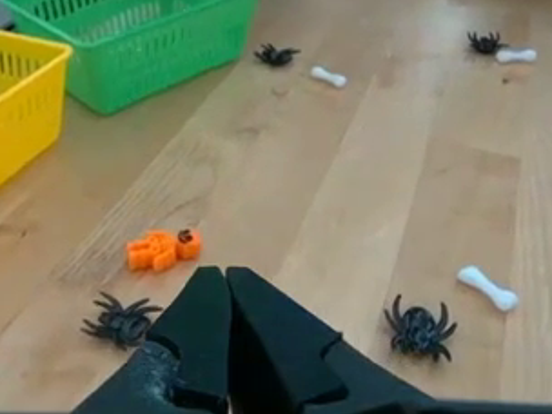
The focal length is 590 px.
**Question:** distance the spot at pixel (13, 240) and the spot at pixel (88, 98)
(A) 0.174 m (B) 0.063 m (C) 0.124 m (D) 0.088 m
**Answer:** (C) 0.124 m

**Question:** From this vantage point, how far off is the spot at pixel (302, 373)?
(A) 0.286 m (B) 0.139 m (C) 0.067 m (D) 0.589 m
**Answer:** (C) 0.067 m

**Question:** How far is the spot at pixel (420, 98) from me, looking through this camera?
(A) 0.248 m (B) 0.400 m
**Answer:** (B) 0.400 m

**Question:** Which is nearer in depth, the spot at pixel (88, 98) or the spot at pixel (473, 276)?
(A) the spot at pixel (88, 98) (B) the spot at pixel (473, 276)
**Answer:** (B) the spot at pixel (473, 276)

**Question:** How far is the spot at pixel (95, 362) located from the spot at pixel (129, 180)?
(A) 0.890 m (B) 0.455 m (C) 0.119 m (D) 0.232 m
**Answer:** (C) 0.119 m

